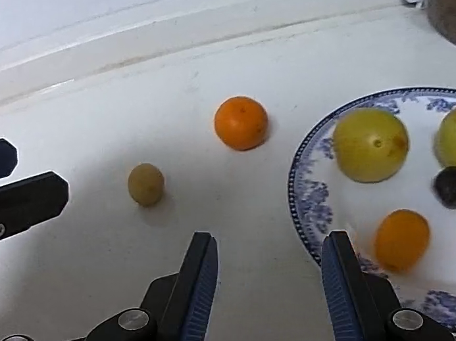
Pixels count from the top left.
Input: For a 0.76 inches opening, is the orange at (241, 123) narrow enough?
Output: No
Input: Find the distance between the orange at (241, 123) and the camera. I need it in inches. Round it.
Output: Approximately 11 inches
